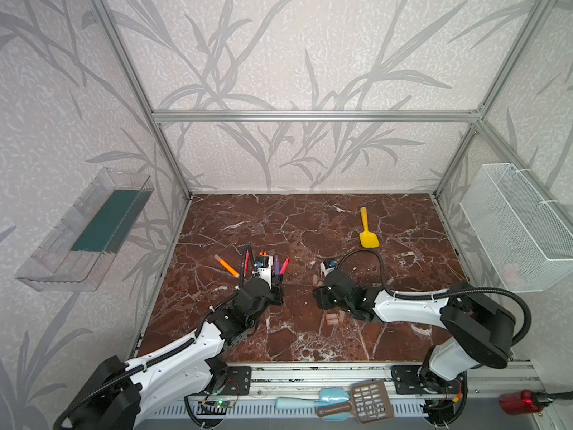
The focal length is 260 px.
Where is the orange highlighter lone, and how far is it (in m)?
(234, 272), 0.967 m
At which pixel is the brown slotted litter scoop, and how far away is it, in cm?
(372, 395), 73.4 cm
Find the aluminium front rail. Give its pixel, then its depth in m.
(291, 376), 0.765 m
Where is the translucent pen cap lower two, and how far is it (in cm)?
(332, 318), 87.0 cm
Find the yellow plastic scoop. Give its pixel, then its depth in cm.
(368, 239), 106.1 cm
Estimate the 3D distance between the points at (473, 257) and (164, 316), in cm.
116.0
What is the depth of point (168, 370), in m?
0.476
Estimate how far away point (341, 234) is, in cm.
109.0
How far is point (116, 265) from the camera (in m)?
0.819
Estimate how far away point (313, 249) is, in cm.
103.9
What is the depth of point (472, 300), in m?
0.503
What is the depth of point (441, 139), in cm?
107.6
